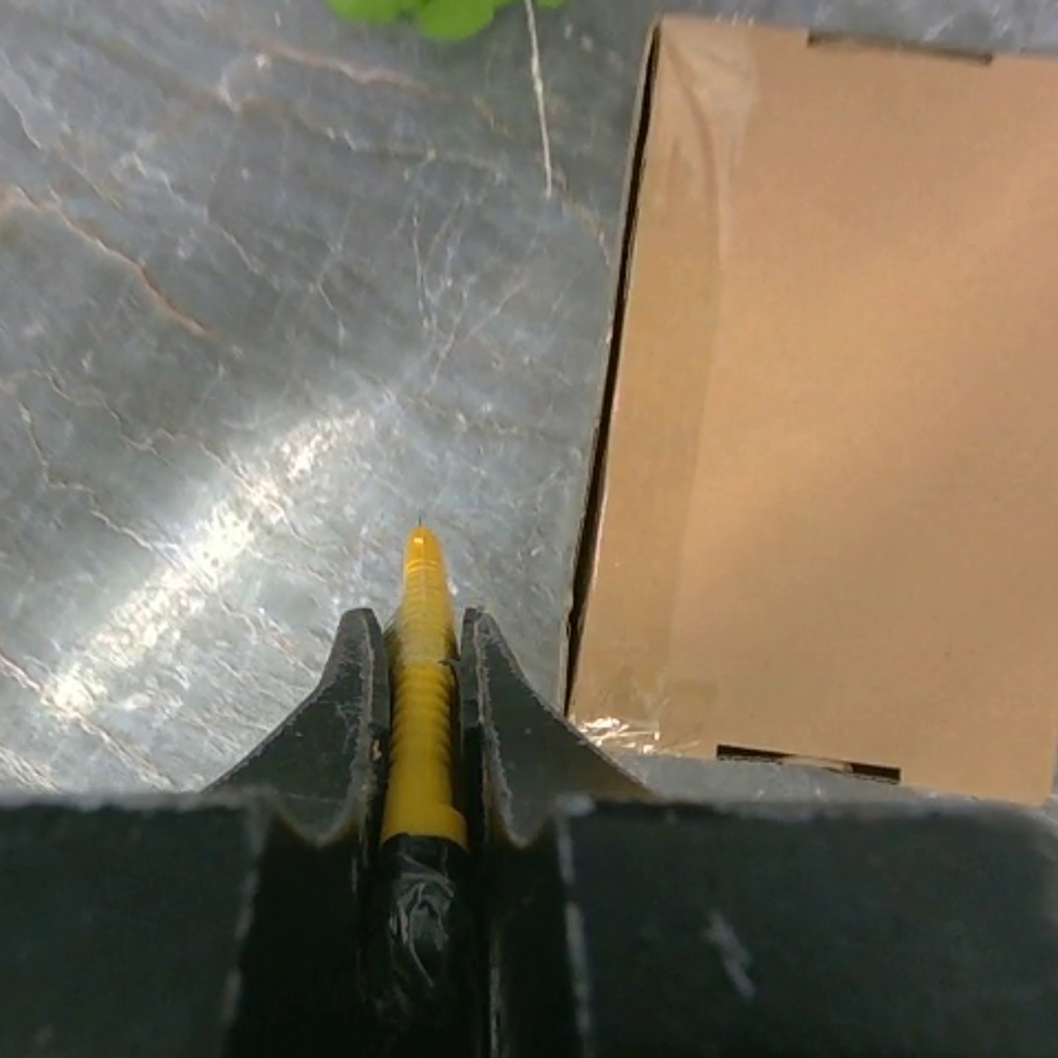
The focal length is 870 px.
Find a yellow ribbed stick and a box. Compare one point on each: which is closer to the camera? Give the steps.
Yellow ribbed stick: at (424, 629), depth ≈ 14.0 cm
Box: at (834, 534), depth ≈ 22.8 cm
Compare the depths: 14.0 < 22.8
Closer: yellow ribbed stick
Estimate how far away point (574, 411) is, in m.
0.266
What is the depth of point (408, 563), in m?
0.176
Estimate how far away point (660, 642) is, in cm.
23.0
